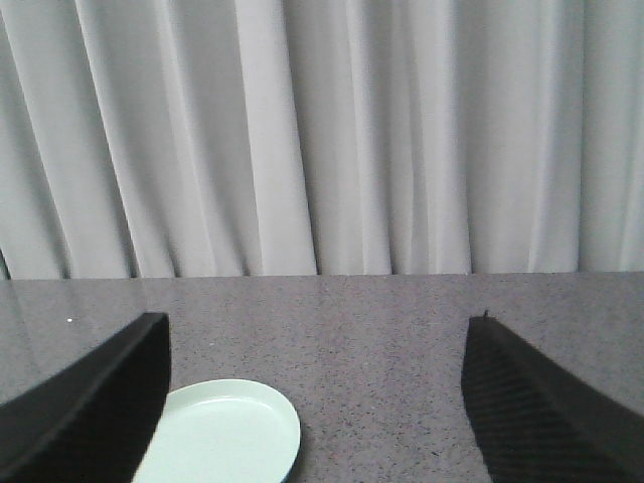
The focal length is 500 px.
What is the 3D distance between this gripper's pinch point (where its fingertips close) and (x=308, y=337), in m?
0.55

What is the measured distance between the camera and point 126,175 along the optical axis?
81.2cm

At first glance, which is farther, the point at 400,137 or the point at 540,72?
the point at 400,137

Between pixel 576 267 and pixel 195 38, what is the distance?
0.69 metres

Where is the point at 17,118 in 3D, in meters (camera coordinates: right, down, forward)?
(-0.514, -0.178, 0.844)

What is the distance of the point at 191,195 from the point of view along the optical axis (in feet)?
2.70

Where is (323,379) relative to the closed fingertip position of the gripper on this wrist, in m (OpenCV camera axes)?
(0.000, 0.147, 0.447)

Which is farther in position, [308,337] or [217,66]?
[217,66]

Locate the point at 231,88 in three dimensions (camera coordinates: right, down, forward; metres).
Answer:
(-0.144, -0.215, 0.788)

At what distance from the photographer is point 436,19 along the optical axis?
0.71m

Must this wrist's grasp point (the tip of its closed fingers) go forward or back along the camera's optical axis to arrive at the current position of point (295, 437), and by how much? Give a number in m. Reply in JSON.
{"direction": "forward", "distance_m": 0.354}

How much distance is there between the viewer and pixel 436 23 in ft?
2.34

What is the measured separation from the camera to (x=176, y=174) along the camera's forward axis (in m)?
0.81

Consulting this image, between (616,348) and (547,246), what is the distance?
240mm

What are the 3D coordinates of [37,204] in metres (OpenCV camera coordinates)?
(-0.490, -0.033, 0.861)

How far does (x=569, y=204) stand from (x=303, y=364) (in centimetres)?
48.7

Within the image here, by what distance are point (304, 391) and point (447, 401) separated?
152mm

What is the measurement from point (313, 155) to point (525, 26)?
14.14 inches

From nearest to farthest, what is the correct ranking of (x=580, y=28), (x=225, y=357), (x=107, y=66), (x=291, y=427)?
(x=291, y=427) < (x=225, y=357) < (x=580, y=28) < (x=107, y=66)

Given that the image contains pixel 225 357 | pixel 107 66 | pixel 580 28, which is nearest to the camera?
pixel 225 357

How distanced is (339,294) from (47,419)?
70.5 centimetres

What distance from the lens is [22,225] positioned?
0.87 metres

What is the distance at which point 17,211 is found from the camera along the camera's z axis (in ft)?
2.83

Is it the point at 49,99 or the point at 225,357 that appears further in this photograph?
the point at 49,99

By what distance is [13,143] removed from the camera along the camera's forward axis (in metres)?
0.85

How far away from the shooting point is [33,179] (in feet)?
2.77

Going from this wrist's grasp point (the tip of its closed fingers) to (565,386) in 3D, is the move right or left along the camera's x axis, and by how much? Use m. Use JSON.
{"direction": "right", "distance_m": 0.041}
